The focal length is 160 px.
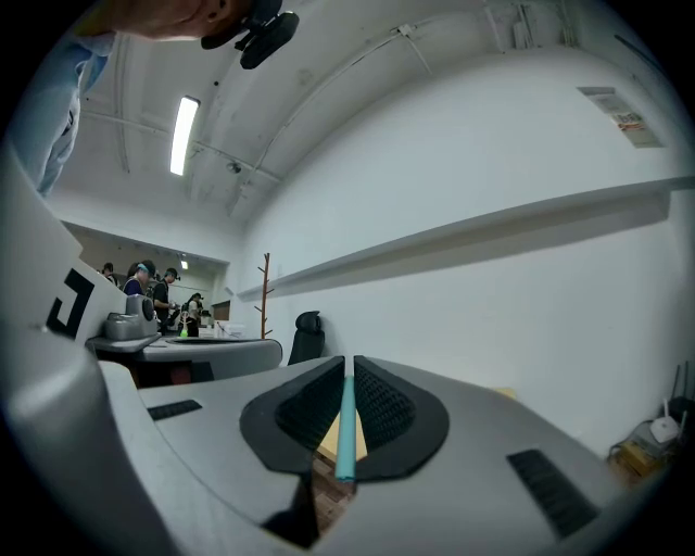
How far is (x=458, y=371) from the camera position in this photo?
0.64m

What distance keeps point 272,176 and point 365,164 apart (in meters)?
1.71

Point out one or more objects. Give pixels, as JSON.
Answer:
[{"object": "pale blue straw", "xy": [345, 429]}]

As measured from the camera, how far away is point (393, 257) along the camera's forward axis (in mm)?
995

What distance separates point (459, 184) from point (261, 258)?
226.5 cm

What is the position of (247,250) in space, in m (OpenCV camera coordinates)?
(-1.882, -0.472, 2.729)

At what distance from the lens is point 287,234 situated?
1675 millimetres

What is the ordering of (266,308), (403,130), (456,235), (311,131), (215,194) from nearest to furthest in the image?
(456,235)
(403,130)
(311,131)
(266,308)
(215,194)

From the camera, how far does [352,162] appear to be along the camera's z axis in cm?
118.9

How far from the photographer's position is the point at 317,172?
153.2 centimetres

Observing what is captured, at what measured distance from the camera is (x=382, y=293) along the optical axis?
1.00m

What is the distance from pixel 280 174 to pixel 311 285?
1.82 m

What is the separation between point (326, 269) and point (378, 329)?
658mm

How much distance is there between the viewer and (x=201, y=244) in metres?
2.53

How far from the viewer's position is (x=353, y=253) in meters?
1.01

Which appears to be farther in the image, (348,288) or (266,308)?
(266,308)

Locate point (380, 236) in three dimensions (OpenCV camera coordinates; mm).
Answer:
(176, -222, 892)

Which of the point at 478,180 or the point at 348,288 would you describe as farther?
the point at 348,288
